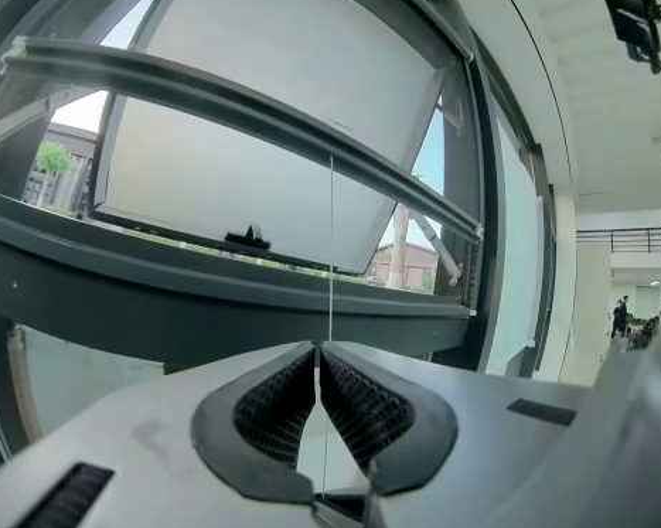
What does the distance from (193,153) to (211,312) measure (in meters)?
0.410

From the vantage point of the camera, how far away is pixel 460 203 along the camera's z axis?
488 mm

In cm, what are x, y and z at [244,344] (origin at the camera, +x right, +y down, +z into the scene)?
(-8.0, 7.8, 19.0)

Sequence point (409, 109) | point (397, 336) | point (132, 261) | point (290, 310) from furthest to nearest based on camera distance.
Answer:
point (409, 109) → point (397, 336) → point (290, 310) → point (132, 261)

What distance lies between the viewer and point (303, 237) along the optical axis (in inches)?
23.43

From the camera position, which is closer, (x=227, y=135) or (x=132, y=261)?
(x=132, y=261)

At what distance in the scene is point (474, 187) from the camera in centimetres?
44.6

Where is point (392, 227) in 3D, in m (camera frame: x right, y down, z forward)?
(0.203, -0.117, 0.679)

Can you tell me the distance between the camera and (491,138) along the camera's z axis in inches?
17.06

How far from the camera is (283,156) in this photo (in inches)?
18.78

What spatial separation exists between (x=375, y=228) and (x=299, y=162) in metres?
0.330

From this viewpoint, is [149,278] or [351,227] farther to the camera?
[351,227]

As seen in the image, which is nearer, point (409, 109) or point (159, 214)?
point (159, 214)

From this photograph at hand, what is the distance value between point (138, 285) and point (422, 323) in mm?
369

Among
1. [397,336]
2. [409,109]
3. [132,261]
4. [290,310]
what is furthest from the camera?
[409,109]

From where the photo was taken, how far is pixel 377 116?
0.528 meters

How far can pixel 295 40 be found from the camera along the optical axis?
0.349 m

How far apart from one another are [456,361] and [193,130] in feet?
2.624

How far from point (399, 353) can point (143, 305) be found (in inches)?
12.84

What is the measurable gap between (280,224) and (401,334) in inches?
15.61

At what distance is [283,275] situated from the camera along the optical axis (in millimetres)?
207

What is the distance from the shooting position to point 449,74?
492mm

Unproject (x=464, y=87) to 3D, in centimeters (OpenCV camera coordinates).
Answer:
(41.1, -50.5, 45.4)
